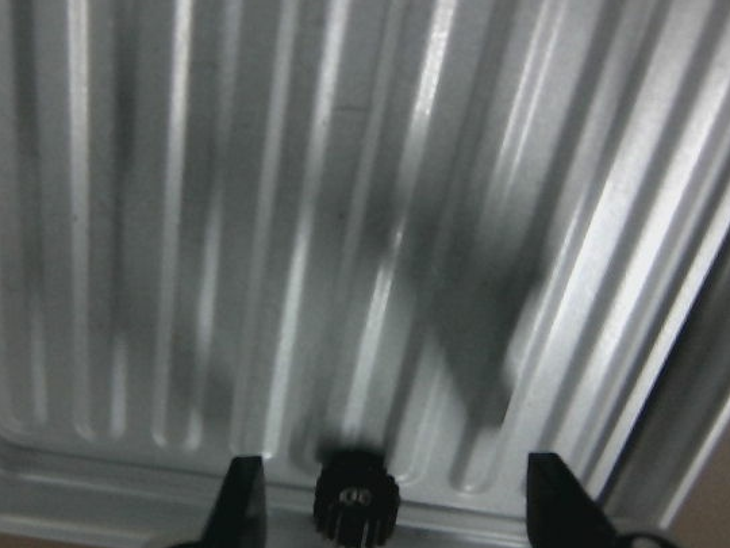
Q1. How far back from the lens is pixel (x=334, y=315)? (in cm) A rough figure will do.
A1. 15 centimetres

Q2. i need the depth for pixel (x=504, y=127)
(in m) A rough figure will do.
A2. 0.13 metres

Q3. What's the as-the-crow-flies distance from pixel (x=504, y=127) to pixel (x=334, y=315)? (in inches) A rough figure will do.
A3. 2 inches

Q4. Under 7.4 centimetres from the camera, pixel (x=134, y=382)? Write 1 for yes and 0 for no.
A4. 0

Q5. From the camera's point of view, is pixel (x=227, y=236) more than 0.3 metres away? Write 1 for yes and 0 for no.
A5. 0

